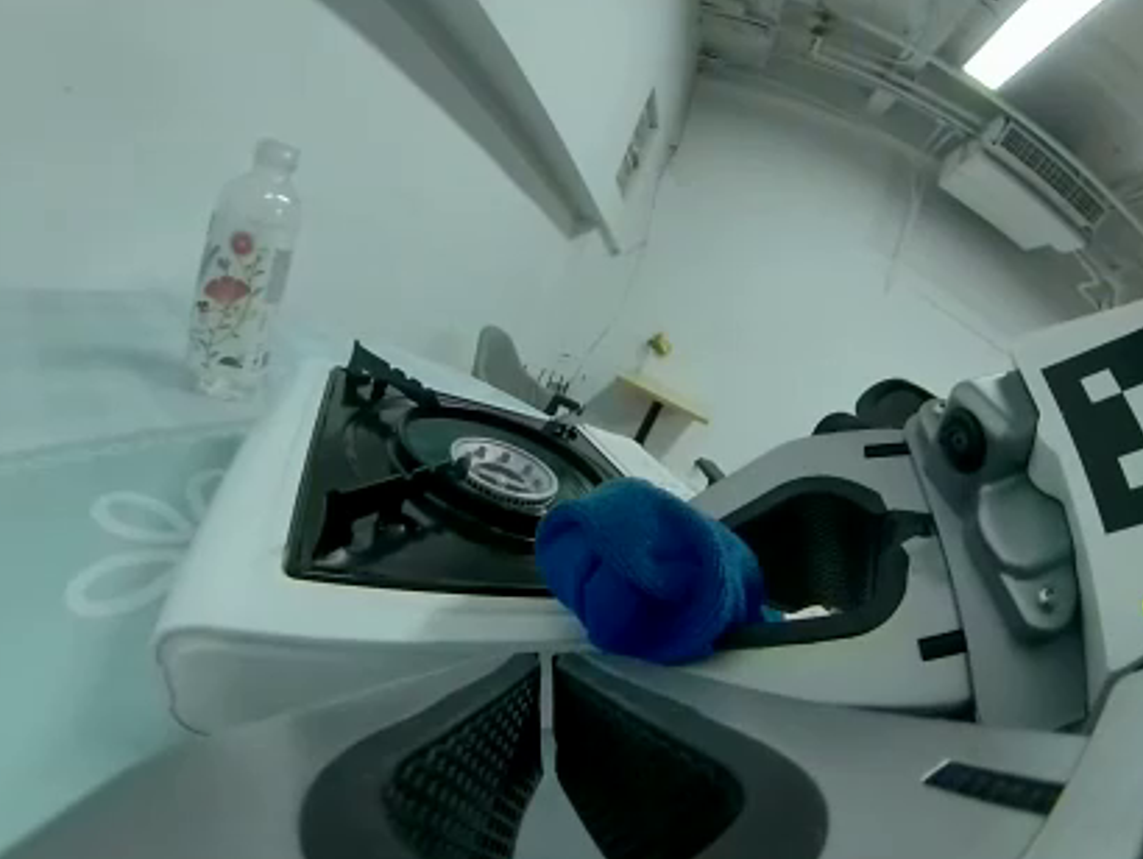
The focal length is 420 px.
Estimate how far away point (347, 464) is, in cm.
17.6
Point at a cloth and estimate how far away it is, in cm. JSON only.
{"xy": [645, 564], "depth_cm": 10.3}
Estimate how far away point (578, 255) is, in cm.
226.0
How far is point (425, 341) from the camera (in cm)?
136.1
